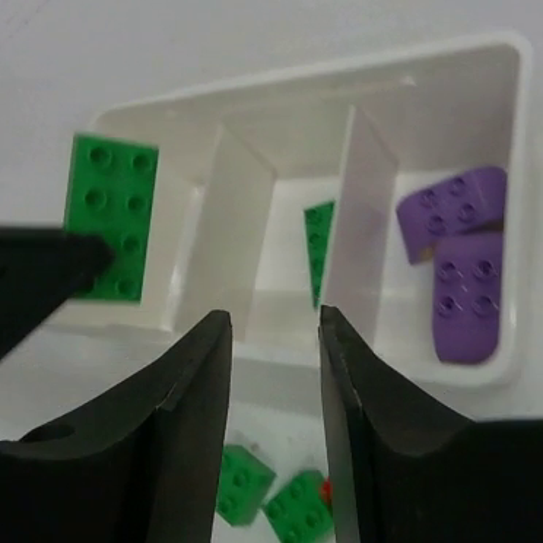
<question>If I'm looking into the lens and want the purple lego at column 464, row 202 moved next to the green brick at column 111, row 180, do I move it to my left or right?</question>
<answer>Right.</answer>
<question>If the purple lego at column 464, row 202 is dragged toward the green brick at column 111, row 180, which side of the purple lego at column 464, row 202 leads, left or right?</question>
<answer>Left.</answer>
